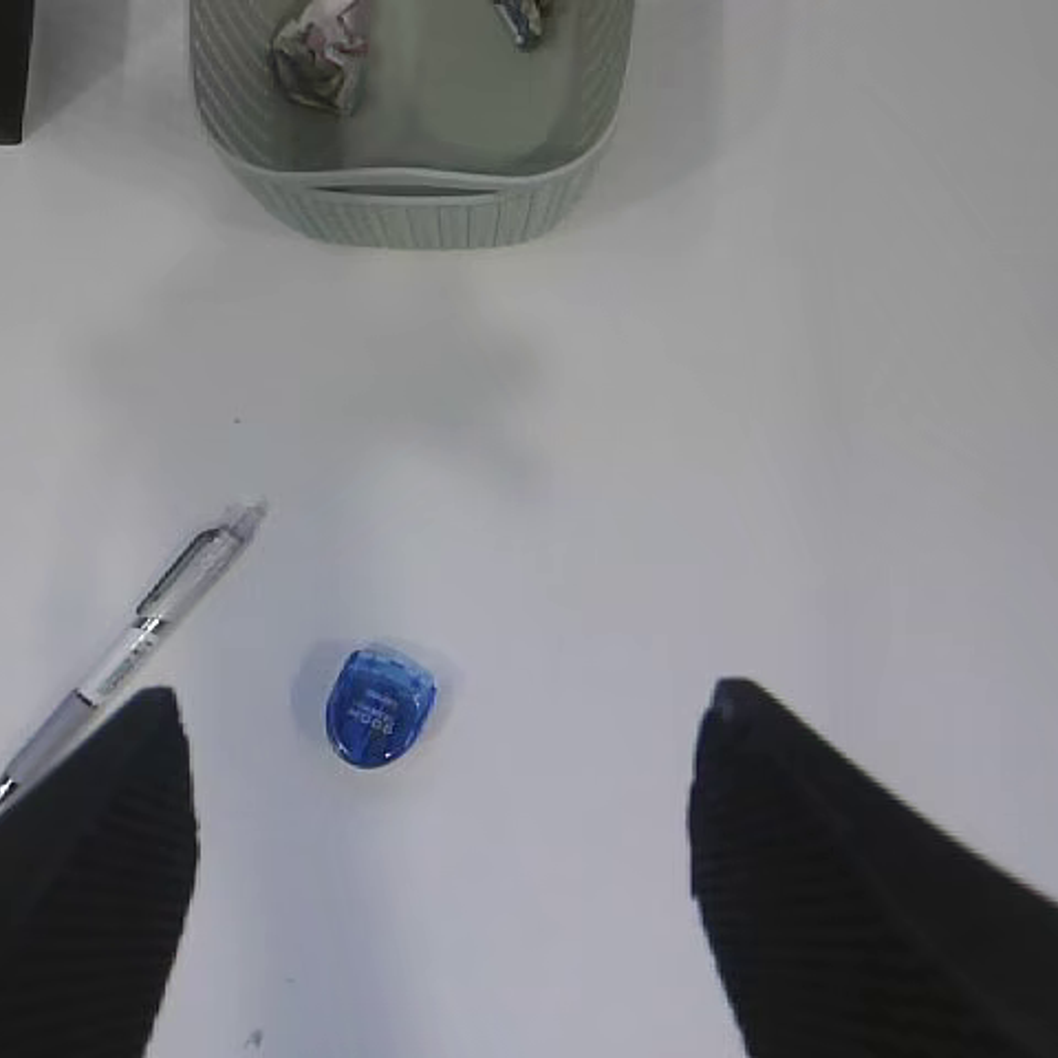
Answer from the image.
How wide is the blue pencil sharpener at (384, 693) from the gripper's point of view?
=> about 0.035 metres
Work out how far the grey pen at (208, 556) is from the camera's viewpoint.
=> about 0.423 metres
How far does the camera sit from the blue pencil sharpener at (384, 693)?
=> about 0.401 metres
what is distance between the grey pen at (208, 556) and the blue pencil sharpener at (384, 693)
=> about 0.088 metres
